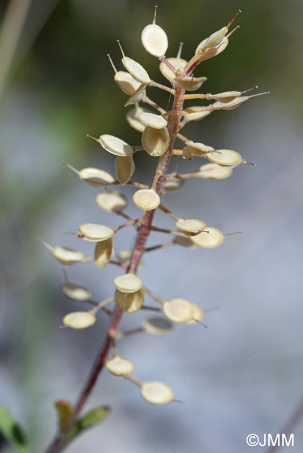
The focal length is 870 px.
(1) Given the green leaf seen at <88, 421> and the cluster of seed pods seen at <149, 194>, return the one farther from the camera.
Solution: The green leaf.
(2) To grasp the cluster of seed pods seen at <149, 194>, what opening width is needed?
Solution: 2.2 cm.
